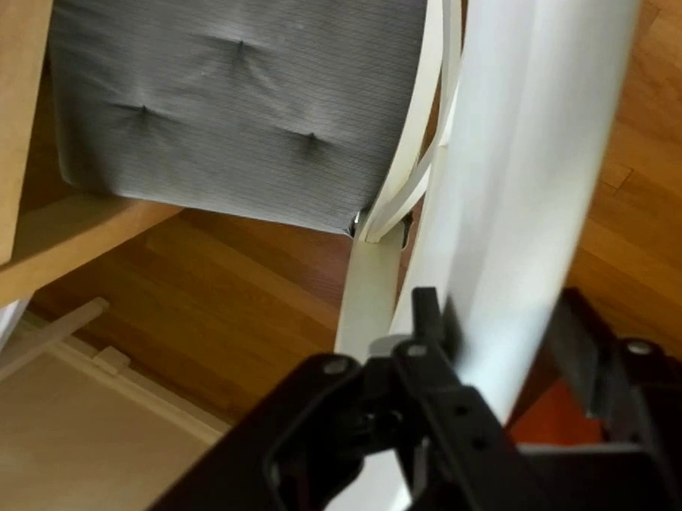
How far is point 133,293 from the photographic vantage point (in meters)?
1.434

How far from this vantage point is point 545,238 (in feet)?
0.399

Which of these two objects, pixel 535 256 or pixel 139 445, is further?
pixel 139 445

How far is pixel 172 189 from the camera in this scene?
69.5 centimetres

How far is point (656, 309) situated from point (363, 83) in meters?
0.827

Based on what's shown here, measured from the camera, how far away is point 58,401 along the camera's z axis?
1.324 metres

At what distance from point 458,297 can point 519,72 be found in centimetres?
5.8

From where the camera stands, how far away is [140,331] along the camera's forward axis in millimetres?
1479

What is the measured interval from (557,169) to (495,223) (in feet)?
0.062

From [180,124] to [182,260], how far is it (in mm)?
736

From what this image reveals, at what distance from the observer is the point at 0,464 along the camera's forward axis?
3.782 ft

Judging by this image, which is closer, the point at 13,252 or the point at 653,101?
the point at 13,252

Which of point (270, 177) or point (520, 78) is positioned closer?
point (520, 78)

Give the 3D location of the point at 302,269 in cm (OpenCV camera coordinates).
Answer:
(-8.5, 3.1, 126.9)

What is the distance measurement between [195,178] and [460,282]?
1.913 feet

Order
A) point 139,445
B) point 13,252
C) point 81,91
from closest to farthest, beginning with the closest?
point 13,252, point 81,91, point 139,445

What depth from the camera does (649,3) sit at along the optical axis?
0.858 metres

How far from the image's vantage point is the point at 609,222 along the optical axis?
1020 millimetres

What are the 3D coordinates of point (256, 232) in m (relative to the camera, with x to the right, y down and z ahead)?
(-0.186, -0.051, 1.263)

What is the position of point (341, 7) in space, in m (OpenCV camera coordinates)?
(0.002, -0.249, 0.561)

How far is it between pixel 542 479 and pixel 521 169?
0.064 meters

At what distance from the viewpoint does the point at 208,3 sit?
1.942 ft

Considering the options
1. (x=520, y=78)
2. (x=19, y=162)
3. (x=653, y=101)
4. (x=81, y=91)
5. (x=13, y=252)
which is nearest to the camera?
(x=520, y=78)
